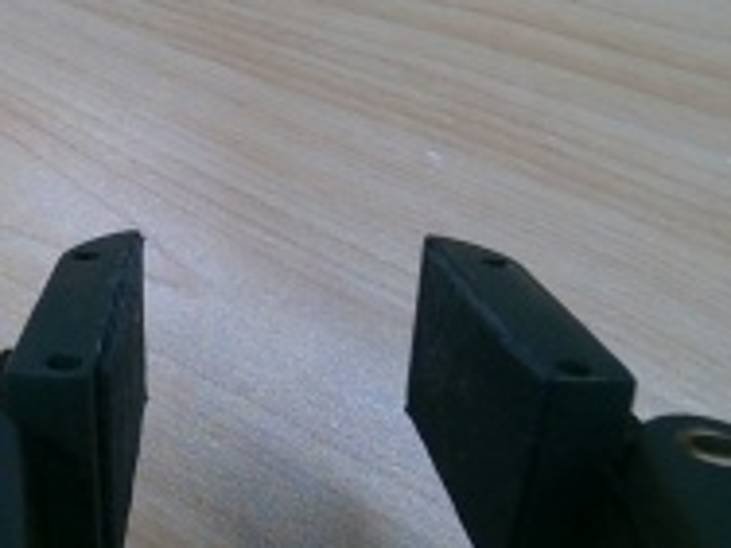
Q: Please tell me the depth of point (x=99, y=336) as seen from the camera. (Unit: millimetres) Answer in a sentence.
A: Looking through the camera, point (x=99, y=336) is about 76 millimetres away.
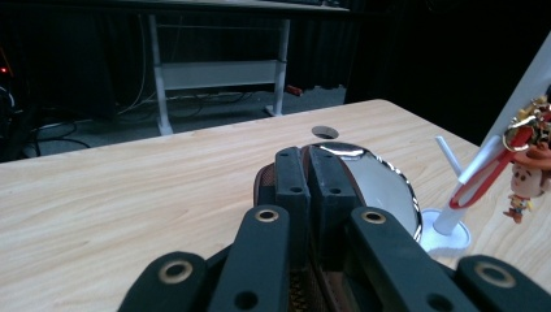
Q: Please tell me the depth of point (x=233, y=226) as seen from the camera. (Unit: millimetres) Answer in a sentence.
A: Looking through the camera, point (x=233, y=226) is about 313 millimetres away.
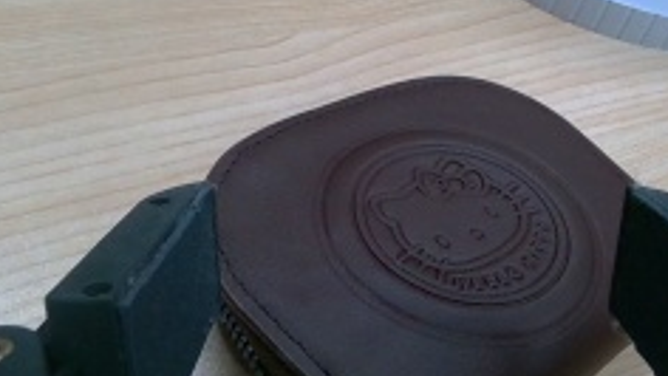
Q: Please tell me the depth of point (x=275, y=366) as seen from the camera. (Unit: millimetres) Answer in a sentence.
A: Looking through the camera, point (x=275, y=366) is about 111 millimetres away.
